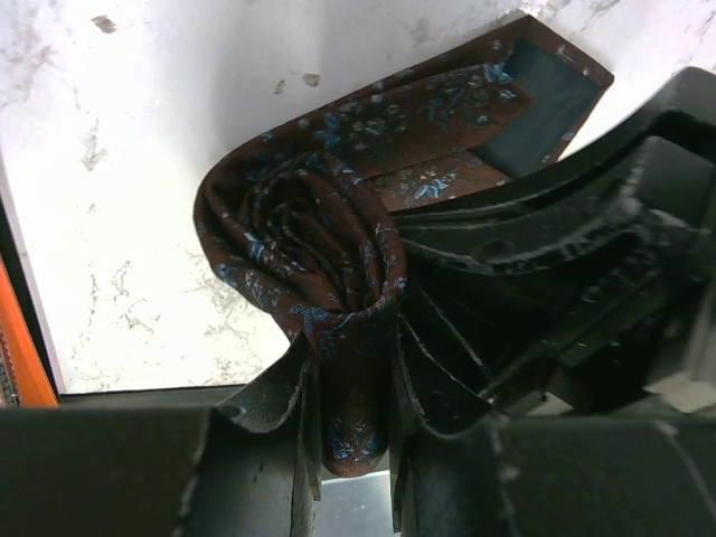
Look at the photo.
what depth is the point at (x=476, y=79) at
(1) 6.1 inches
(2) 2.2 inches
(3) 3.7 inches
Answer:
1
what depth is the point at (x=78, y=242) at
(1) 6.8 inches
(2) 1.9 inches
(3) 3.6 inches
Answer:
1
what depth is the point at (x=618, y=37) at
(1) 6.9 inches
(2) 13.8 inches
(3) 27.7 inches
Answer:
1
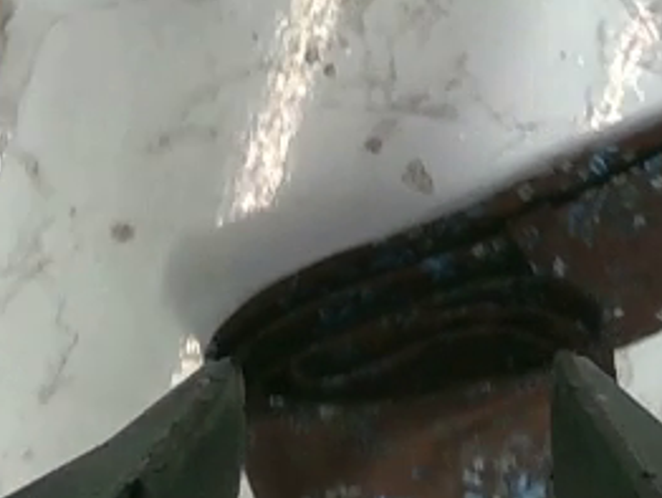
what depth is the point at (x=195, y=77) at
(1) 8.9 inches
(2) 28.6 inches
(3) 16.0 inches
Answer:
1
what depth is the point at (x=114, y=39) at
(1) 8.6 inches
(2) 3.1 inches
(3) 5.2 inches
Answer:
1
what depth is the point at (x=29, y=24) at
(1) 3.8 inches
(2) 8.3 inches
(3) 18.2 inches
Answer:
2
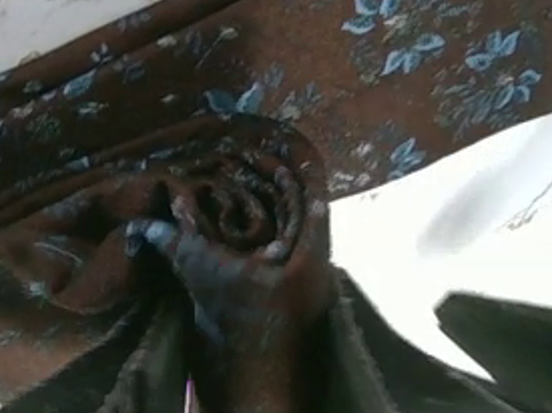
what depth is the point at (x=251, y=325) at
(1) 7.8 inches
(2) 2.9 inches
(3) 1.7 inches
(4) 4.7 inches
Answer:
4
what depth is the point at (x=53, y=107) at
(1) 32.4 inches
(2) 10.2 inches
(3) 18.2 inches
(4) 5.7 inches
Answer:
4
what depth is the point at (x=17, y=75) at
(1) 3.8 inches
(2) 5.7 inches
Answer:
2
